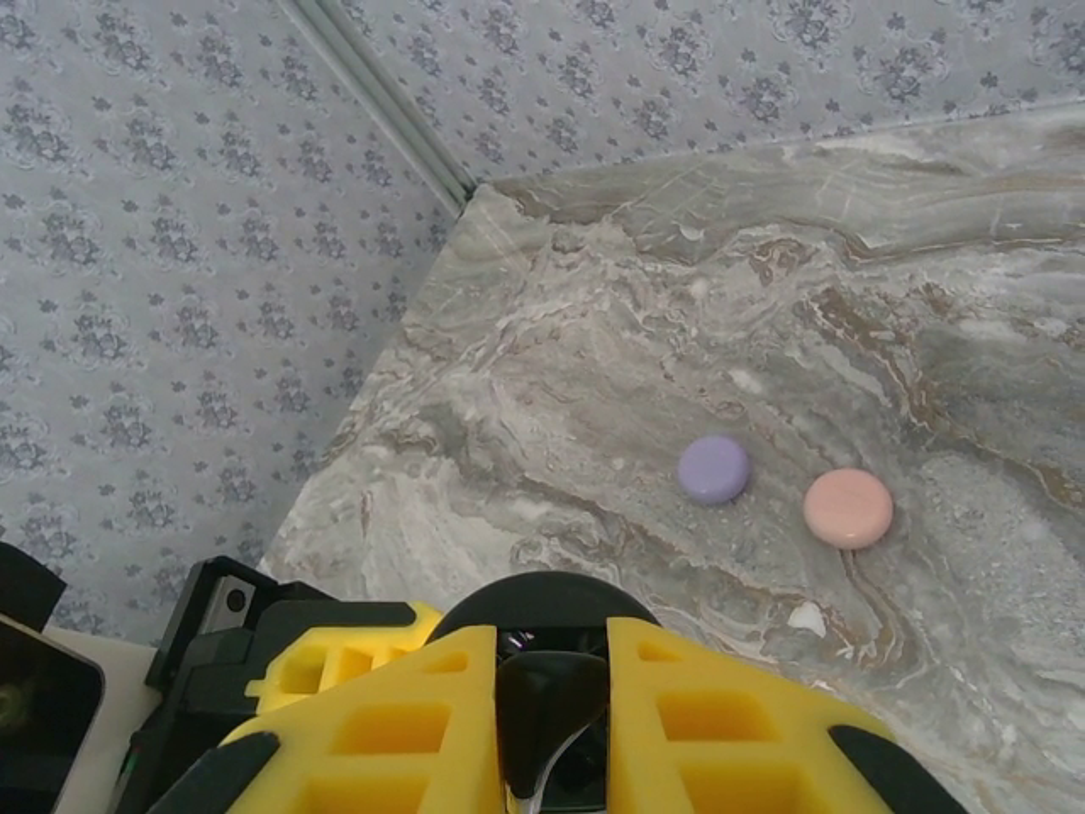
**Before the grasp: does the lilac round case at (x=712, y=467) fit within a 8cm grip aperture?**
Yes.

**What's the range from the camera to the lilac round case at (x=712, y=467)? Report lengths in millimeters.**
450mm.

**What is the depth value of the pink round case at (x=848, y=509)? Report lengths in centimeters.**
38.9cm.

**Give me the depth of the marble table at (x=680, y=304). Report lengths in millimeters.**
566mm.

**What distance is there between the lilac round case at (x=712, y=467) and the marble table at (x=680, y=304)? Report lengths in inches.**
6.8in.

